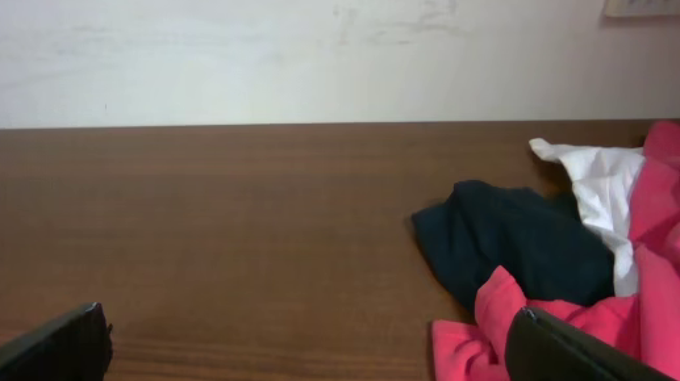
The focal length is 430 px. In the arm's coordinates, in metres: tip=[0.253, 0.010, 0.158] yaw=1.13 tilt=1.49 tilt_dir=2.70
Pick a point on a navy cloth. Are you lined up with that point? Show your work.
Navy cloth: at (497, 227)
Going straight down, the gripper lands: below the picture
Error right in the picture ≈ 0.151 m
Error up in the picture ≈ 0.223 m
Picture right, in the arm's axes = (cos(yaw), sin(yaw)) = (cos(1.13), sin(1.13)) = (0.427, 0.904)
Picture up, in the arm's axes = (-sin(yaw), cos(yaw)) = (-0.904, 0.427)
Move = error right × picture right + error up × picture up = 0.151 × (0.427, 0.904) + 0.223 × (-0.904, 0.427) = (-0.137, 0.232) m
New position = tip + move = (0.253, 0.010) + (-0.137, 0.232) = (0.116, 0.242) m
Distance to move = √((-0.137)² + 0.232²) = 0.269 m
Lined up (within 0.02 m)? 0.269 ≥ 0.02, so no
